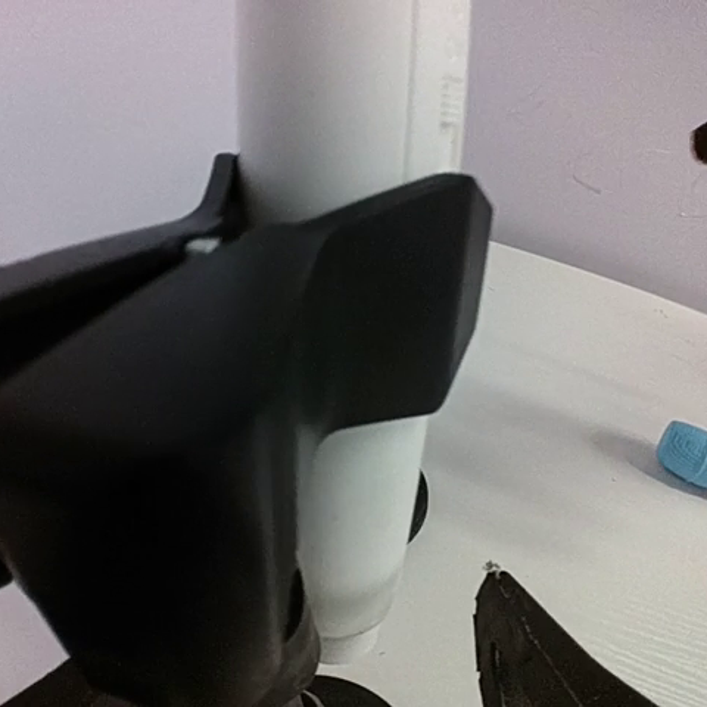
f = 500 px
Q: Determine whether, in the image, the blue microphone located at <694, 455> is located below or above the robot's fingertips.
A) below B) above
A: B
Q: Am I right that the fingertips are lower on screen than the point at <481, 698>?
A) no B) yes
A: A
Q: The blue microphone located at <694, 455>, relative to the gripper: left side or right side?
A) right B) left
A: A
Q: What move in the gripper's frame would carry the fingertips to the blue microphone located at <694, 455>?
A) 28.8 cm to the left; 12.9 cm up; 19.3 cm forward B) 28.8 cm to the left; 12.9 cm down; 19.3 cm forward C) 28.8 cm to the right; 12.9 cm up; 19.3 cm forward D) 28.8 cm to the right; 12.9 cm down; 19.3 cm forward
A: D
